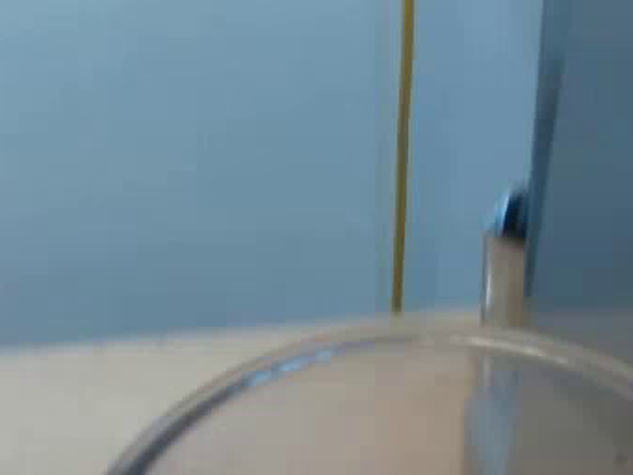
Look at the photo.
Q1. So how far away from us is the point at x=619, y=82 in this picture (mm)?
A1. Depth: 287 mm.

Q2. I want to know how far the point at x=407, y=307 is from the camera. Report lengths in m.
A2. About 1.138 m from the camera.

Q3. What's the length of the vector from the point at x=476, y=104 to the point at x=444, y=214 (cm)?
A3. ~11.4 cm

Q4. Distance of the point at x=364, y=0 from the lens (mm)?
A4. About 995 mm from the camera.

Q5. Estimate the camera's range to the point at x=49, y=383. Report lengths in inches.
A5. About 22.2 in from the camera.

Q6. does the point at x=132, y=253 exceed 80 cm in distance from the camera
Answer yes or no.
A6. Yes

